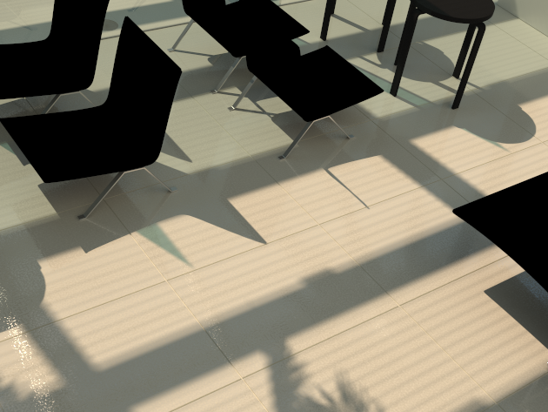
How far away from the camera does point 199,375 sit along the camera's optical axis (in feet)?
12.9

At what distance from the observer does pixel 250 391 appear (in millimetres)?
3891

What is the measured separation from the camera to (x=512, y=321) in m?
4.54

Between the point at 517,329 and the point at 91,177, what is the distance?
2.88 metres

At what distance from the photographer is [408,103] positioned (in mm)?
6345

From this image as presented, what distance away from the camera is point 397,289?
182 inches

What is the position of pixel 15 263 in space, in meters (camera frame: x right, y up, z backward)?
(-1.49, -0.33, -4.39)

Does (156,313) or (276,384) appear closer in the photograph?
(276,384)

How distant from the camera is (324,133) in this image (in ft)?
19.2

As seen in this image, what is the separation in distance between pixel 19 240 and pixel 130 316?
893 mm

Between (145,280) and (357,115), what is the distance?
247 cm

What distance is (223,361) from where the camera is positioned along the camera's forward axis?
402cm

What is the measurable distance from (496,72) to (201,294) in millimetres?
3900

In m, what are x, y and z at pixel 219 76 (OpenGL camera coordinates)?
(-0.43, 1.02, -6.27)

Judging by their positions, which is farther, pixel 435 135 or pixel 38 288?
pixel 435 135

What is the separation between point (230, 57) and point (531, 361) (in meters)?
3.57

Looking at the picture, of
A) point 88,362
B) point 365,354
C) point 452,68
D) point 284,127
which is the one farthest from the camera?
point 452,68

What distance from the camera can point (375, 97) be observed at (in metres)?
6.34

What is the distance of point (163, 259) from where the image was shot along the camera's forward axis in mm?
4573

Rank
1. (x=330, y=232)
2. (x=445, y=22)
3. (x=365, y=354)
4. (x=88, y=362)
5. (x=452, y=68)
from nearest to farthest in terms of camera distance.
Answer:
(x=88, y=362)
(x=365, y=354)
(x=330, y=232)
(x=452, y=68)
(x=445, y=22)

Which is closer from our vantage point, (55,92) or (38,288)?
(38,288)

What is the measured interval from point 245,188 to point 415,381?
6.01ft

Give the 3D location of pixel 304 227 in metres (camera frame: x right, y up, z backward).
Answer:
(0.20, -0.15, -4.97)
